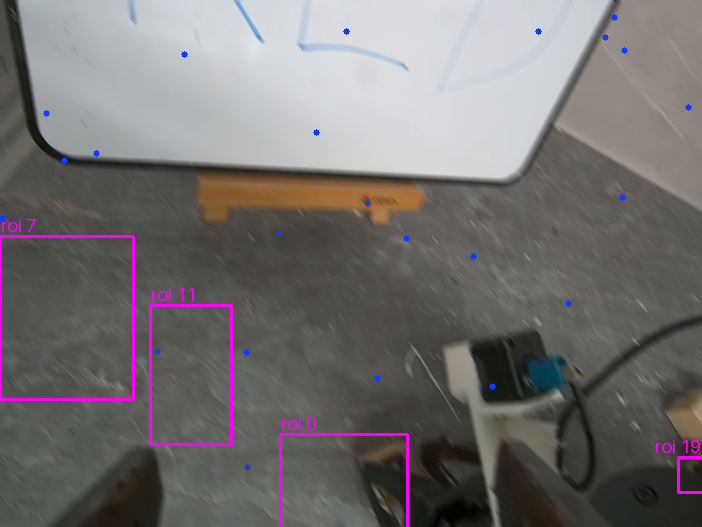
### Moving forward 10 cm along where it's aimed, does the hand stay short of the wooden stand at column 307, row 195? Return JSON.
{"result": true}

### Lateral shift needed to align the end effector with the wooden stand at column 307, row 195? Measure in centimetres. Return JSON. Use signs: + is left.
{"left_cm": 1.5}

